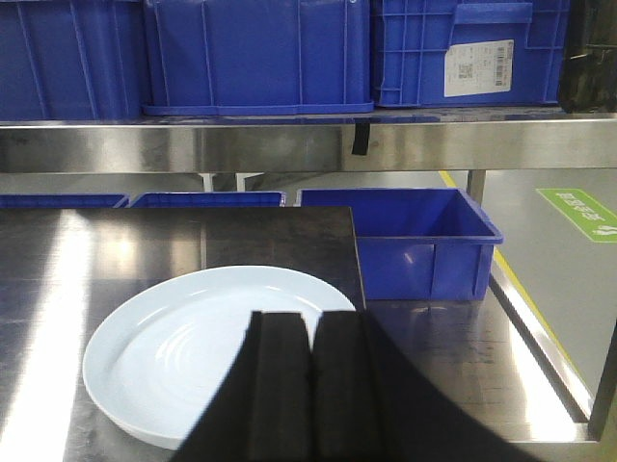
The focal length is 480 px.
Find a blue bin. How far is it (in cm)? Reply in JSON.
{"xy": [229, 57], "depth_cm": 72.3}
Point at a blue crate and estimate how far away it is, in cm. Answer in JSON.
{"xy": [425, 241], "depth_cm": 114.3}
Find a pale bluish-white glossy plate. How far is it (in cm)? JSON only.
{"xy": [159, 356], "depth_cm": 34.1}
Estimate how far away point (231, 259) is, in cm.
48.3
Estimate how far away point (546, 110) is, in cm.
70.6
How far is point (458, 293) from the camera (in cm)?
120.8
